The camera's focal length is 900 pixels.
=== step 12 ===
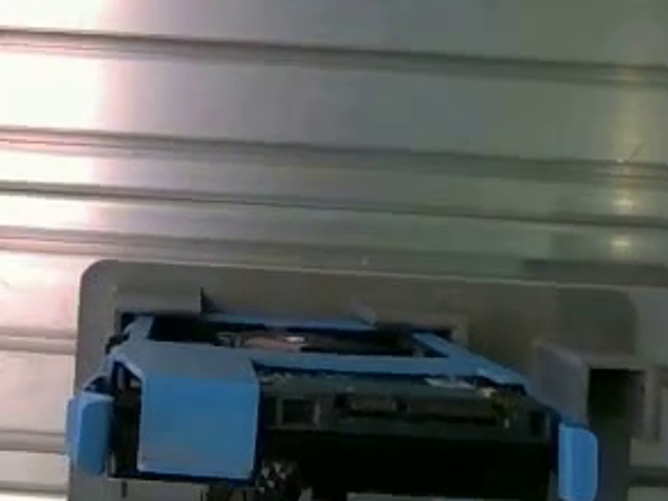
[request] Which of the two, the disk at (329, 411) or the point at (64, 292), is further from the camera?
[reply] The point at (64, 292).
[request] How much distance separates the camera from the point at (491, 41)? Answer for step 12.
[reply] 0.367 metres.
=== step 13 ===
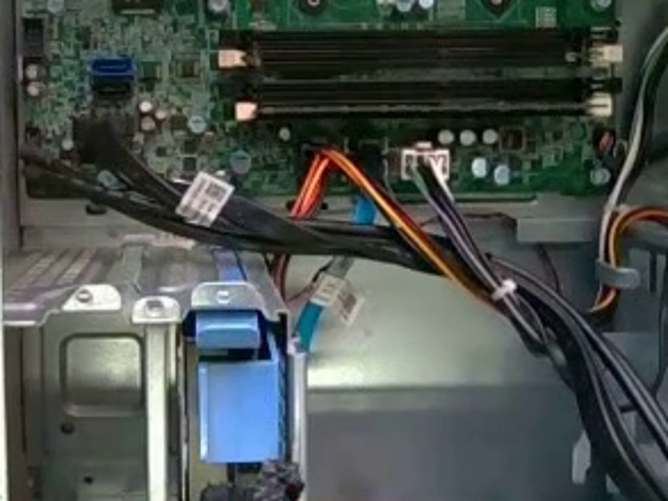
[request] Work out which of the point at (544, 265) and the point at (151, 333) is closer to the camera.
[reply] The point at (151, 333).
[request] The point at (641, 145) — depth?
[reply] 0.389 metres.
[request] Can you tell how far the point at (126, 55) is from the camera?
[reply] 0.353 metres.
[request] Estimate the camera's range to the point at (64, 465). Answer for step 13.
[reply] 0.385 metres.
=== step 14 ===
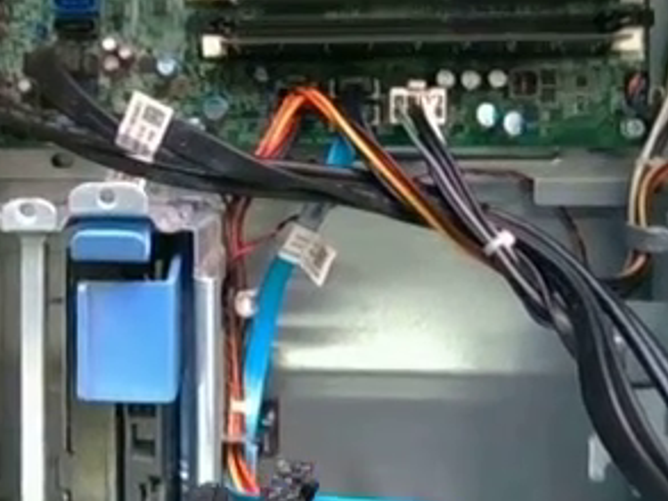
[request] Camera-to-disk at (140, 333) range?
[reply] 0.195 metres.
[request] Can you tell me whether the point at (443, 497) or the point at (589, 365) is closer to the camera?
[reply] The point at (589, 365).
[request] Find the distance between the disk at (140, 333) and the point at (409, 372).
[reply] 0.181 metres.
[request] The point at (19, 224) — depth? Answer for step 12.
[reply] 0.343 metres.
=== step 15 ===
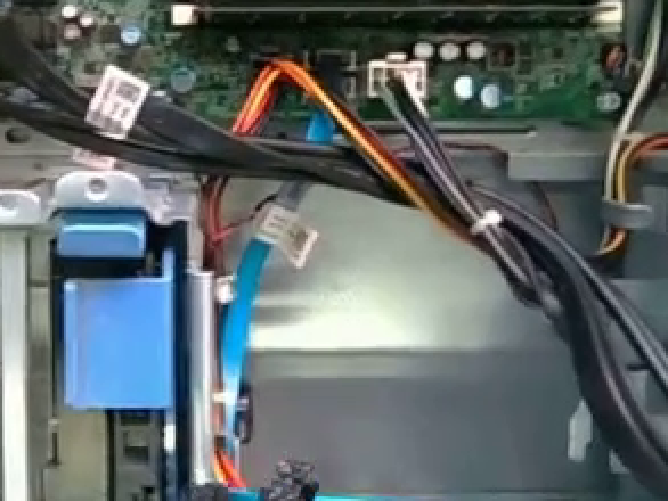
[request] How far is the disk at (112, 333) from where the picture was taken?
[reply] 0.178 metres.
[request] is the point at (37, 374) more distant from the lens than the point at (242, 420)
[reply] No.
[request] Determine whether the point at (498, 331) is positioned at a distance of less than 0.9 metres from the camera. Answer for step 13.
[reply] Yes.
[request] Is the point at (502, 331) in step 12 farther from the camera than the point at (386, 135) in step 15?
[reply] Yes.
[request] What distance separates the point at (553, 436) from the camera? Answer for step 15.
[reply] 0.363 metres.
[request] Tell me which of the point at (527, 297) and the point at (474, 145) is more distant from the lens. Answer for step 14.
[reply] The point at (474, 145).
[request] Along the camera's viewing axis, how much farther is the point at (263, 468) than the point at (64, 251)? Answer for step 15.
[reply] 0.176 metres.
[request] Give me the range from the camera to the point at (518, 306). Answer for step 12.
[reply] 0.370 metres.
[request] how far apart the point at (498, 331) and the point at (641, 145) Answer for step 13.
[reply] 0.099 metres.
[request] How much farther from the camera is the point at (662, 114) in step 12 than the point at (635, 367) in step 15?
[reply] 0.118 metres.
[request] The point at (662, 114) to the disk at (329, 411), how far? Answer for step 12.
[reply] 0.233 metres.
